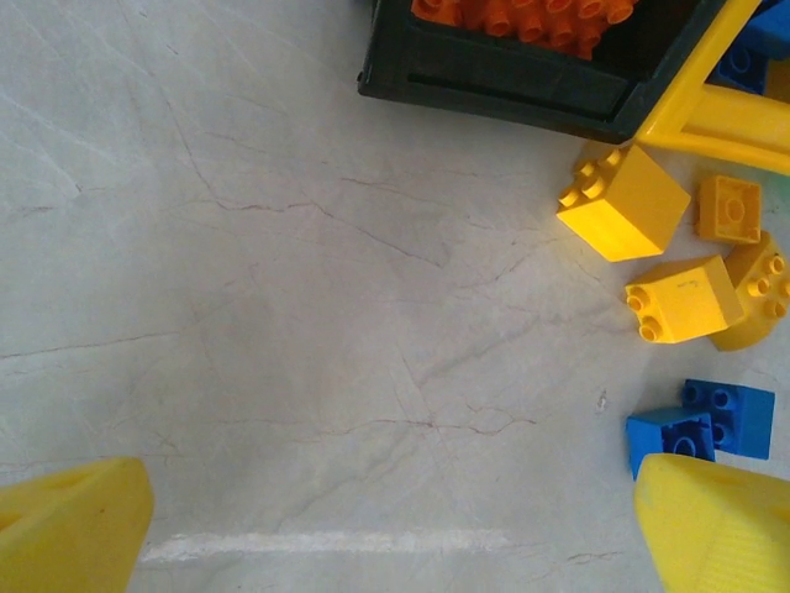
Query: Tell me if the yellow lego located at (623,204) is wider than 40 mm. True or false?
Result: true
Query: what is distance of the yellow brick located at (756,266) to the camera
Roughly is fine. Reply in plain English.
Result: The yellow brick located at (756,266) appears at a camera distance of 24 cm.
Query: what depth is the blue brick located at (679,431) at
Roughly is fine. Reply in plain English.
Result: The distance from the camera to the blue brick located at (679,431) is 22 cm.
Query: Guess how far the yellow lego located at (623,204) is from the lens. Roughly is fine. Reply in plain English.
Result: From the lens, the yellow lego located at (623,204) is about 20 cm away.
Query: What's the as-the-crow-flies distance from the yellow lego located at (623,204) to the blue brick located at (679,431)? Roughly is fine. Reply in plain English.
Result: Going straight from the yellow lego located at (623,204) to the blue brick located at (679,431) covers 11 cm.
